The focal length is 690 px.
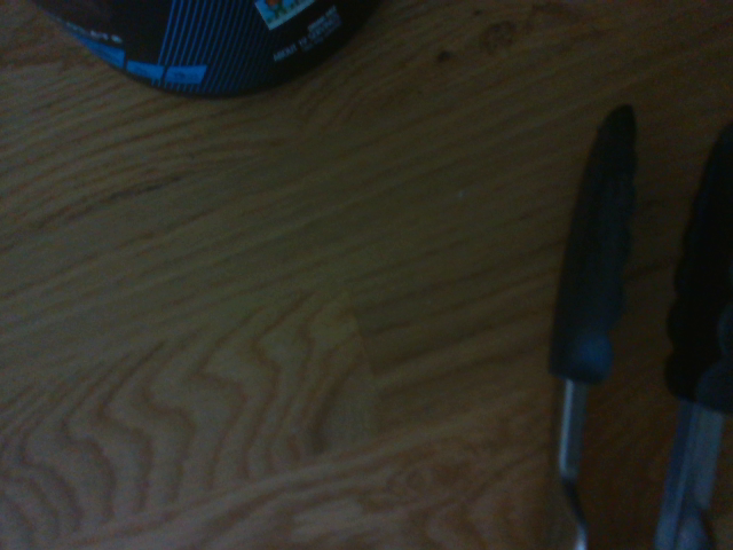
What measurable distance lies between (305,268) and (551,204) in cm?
8.5

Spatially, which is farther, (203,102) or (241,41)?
(203,102)

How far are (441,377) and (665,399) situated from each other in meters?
0.069

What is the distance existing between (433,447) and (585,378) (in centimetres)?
5.3

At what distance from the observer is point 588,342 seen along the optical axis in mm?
199

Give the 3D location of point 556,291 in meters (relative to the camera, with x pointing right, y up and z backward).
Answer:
(0.061, -0.007, -0.224)

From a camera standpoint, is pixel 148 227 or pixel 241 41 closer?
pixel 241 41

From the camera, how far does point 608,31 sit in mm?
236

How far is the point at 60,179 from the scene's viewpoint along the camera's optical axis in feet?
0.824

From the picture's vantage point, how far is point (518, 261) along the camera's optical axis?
22.7 cm

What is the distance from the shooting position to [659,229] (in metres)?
0.224

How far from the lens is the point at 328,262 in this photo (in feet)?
0.771

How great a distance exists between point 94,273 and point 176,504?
8.4 cm

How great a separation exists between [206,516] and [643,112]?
195mm

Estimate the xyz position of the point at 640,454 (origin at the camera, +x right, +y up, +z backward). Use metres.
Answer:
(0.084, -0.057, -0.216)

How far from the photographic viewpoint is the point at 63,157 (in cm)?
25.2

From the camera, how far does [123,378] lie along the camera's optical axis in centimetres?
23.8

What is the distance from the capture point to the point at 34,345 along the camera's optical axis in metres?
0.243

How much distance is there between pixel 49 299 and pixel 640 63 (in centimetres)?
21.7

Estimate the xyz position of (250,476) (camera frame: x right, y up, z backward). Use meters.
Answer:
(-0.039, -0.068, -0.229)

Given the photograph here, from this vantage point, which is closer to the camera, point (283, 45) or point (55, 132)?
point (283, 45)
